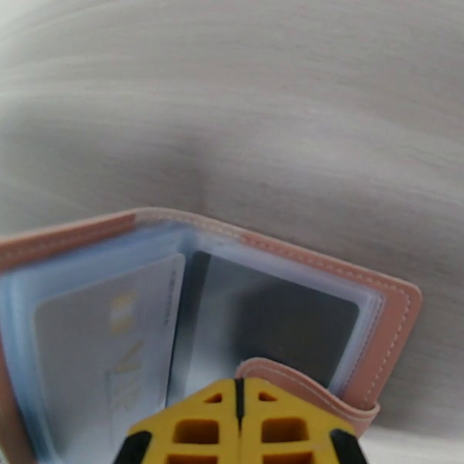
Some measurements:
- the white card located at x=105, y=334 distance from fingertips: 47 millimeters
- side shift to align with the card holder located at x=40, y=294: left: 44 millimeters
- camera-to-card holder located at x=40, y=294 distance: 55 millimeters
